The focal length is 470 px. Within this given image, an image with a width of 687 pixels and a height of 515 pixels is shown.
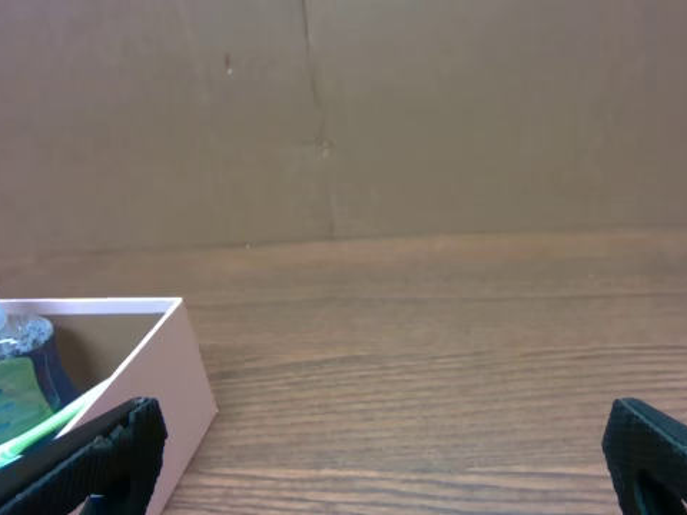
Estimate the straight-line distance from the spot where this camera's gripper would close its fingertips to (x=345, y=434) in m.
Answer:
0.26

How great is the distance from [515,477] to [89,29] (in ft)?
2.08

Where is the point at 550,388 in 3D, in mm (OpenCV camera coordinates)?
(160, 101, 346)

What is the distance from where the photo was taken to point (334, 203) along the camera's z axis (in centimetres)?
61.7

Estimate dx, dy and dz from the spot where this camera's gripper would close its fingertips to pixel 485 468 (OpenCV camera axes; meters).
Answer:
(0.085, 0.102, 0.199)

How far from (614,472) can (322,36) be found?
1.754 ft

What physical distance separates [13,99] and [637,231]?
0.81 meters

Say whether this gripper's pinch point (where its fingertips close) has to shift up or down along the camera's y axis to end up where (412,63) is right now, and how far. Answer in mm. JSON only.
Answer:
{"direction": "up", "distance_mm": 257}

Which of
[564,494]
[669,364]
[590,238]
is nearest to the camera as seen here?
[564,494]

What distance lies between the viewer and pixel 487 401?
345mm

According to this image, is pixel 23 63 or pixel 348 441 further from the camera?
pixel 23 63

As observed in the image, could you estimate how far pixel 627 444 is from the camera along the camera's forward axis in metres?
0.08

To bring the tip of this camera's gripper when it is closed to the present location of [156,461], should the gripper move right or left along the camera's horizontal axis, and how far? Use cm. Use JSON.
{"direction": "left", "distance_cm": 4.5}

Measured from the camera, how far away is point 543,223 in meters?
0.59

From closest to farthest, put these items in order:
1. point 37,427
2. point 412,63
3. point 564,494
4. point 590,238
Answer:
1. point 564,494
2. point 37,427
3. point 412,63
4. point 590,238

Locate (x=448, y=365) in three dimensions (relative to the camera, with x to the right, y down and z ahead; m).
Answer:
(0.089, 0.091, 0.385)

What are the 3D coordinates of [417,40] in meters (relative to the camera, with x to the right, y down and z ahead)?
(0.084, -0.244, 0.516)

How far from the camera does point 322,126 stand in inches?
22.59

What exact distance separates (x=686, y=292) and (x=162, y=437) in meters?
0.50

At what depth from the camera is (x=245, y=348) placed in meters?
0.45

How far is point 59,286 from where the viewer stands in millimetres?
608

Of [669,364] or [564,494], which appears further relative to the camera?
[669,364]

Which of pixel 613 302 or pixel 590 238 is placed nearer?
pixel 613 302

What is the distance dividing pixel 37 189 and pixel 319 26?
1.474 feet

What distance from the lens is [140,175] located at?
636 mm

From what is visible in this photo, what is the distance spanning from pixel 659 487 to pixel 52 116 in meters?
0.72

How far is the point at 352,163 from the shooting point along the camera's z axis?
0.59m
